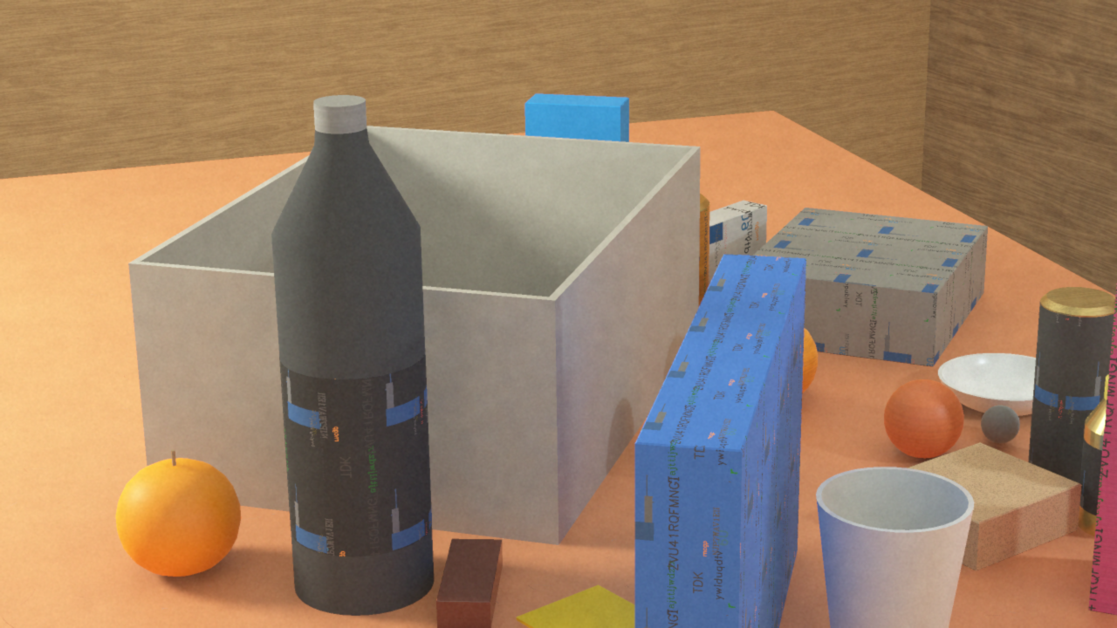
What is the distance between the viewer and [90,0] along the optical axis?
3.85 meters

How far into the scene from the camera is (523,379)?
4.055ft

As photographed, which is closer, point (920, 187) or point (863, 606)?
point (863, 606)

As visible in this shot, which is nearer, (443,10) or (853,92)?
(443,10)

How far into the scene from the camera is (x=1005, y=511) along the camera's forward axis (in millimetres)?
1228

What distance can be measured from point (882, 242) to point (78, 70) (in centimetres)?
257.4

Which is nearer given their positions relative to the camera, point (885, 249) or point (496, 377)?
point (496, 377)

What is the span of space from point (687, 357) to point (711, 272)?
0.71m

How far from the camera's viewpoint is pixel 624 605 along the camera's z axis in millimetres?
1183

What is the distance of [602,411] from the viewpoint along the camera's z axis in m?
1.35

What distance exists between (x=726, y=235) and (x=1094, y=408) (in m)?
0.52

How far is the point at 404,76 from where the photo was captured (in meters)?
4.21

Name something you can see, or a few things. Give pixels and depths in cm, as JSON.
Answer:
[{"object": "ball", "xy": [923, 419], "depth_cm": 136.1}, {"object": "can", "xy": [1068, 374], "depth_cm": 130.6}]

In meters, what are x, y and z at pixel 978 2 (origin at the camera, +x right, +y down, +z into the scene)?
(1.004, -0.746, 4.613)

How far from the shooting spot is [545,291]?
1648mm

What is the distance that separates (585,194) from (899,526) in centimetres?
55.7

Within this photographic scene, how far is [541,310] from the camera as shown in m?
1.22

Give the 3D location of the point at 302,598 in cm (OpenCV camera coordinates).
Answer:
(-15.9, 17.7, 119.7)
